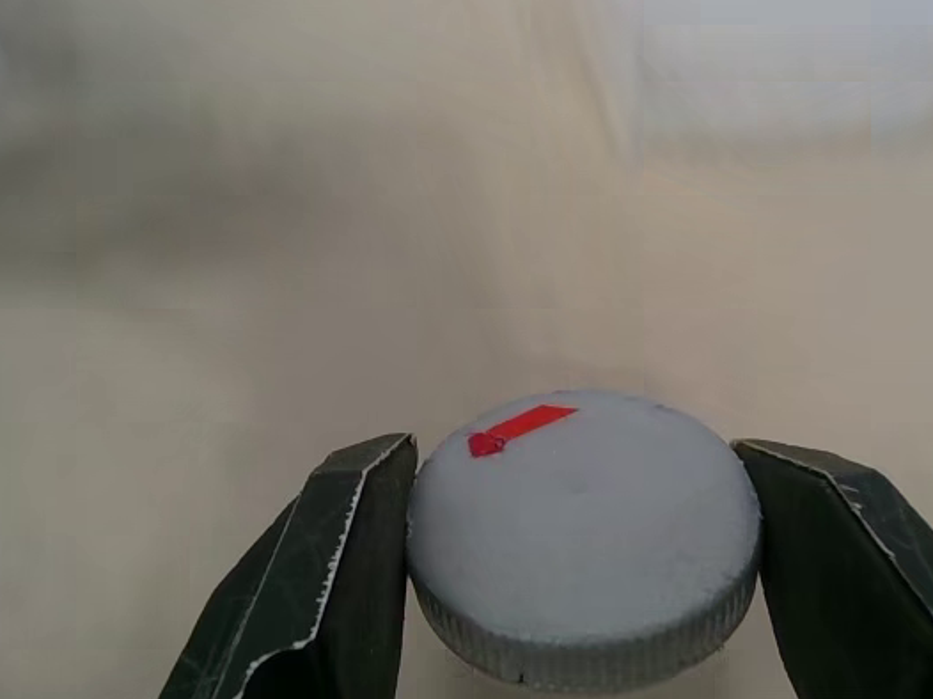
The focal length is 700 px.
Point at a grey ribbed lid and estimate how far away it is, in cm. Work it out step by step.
Location: (584, 549)
Opposite edges: (408, 541), (758, 541)
Apparent span = 758 − 408 = 350 px
Actual span ≈ 4.3 cm
Depth = focal length × actual span ÷ apparent span = 700 × 4.3 ÷ 350 = 8.6 cm
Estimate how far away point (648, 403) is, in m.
0.101
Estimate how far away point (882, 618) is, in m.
0.064
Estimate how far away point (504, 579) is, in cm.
8.0
